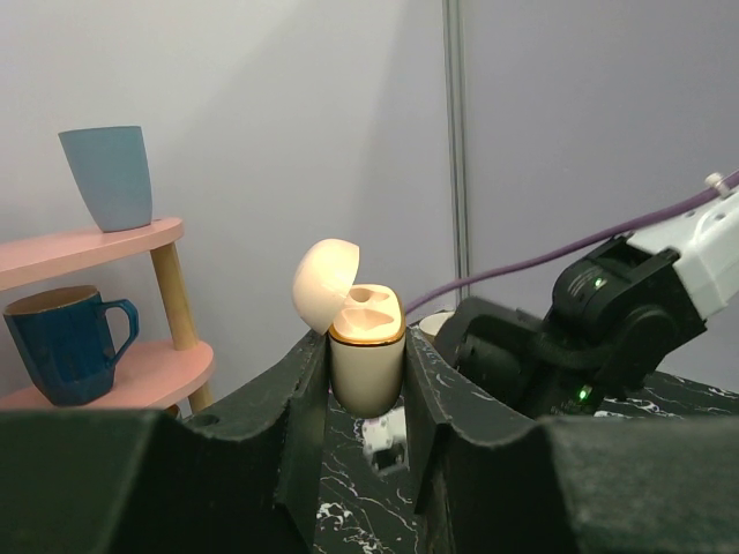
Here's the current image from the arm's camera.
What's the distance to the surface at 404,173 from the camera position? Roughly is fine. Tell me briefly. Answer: Depth: 97 cm.
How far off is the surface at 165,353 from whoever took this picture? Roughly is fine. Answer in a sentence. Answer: The depth is 57 cm.
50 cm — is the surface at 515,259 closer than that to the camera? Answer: No
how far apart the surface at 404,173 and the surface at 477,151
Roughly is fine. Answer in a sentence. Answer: The distance is about 18 cm.
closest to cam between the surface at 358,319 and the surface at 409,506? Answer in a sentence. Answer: It's the surface at 358,319.
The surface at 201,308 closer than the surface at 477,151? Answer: Yes
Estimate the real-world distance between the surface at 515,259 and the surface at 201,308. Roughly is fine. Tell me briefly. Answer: Roughly 67 cm in a straight line.
